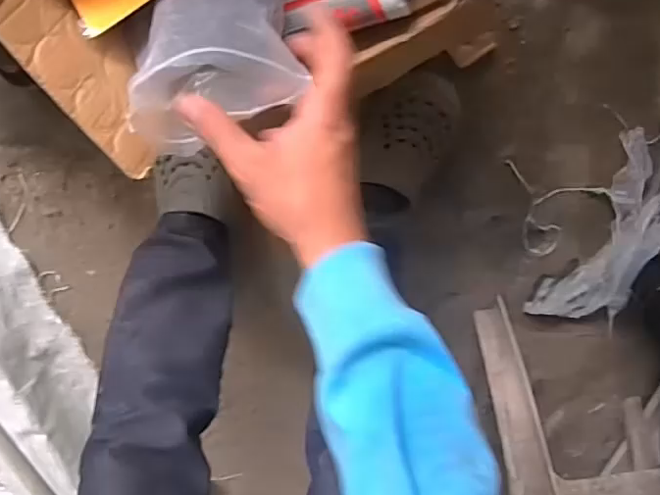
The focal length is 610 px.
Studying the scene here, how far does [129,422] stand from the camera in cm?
53.9

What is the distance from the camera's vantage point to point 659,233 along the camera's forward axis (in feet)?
2.81

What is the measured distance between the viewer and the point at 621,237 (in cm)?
89.6

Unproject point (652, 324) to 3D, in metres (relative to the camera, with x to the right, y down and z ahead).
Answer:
(0.508, 0.114, 0.837)

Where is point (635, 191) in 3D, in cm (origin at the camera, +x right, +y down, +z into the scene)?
(47.6, -8.4, 84.1)

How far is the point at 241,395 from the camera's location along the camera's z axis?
1408 mm

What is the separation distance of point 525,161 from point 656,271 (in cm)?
27.0

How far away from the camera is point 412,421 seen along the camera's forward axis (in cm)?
34.9

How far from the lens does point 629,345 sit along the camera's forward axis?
1.18 meters

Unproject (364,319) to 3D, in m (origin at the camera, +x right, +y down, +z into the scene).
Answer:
(0.021, 0.043, 0.360)

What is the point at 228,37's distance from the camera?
0.38 m

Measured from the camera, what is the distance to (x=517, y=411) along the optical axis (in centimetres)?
87.4

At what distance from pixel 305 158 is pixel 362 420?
0.16 meters

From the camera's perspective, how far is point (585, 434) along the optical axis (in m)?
1.27

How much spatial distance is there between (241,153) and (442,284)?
26.42 inches

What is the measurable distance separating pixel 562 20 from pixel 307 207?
54.2 cm
